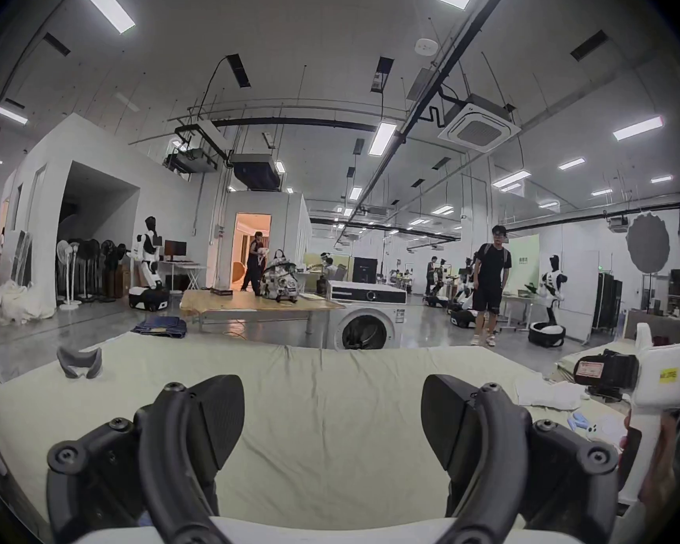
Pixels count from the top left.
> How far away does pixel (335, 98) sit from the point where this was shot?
4.52 m
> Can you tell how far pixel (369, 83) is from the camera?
4.00 m
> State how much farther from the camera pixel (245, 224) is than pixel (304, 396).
5.91 m
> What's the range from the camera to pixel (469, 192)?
6.27 m
